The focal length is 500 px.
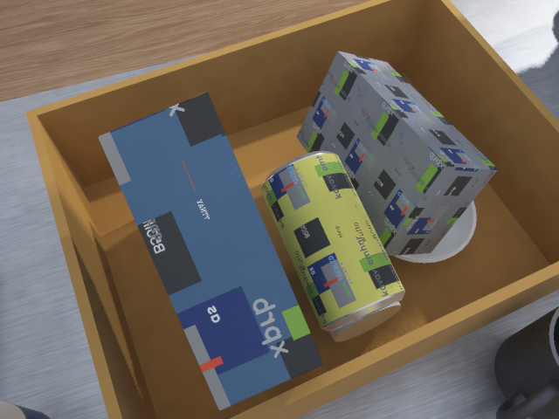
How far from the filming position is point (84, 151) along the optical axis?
478 millimetres

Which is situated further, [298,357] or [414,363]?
[414,363]

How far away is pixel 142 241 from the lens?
1.616ft

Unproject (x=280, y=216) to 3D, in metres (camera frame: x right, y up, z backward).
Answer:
(0.001, -0.005, -0.368)

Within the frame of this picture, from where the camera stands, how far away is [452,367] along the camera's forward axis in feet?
1.438

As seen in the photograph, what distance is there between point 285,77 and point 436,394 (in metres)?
0.330

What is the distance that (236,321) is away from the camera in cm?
29.6

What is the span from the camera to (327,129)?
17.92 inches

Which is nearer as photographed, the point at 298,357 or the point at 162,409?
the point at 298,357

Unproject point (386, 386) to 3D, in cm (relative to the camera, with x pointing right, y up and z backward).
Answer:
(9.2, -15.2, -43.1)

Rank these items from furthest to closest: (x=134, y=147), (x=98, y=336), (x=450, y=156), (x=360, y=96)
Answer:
(x=360, y=96)
(x=450, y=156)
(x=98, y=336)
(x=134, y=147)

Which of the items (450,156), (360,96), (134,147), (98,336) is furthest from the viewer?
(360,96)

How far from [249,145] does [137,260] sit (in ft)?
0.559

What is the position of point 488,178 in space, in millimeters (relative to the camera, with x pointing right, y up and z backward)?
(158, 23, -380)

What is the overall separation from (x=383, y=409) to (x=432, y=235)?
153 millimetres

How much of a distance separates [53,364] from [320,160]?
0.295 meters

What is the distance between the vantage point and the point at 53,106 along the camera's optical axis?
1.388 ft

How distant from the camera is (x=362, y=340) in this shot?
0.447m

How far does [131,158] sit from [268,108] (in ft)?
0.912

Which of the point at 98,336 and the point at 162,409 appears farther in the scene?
the point at 162,409

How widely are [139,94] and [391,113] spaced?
22.2 cm

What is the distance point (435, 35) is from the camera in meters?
0.514

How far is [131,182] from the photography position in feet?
0.946
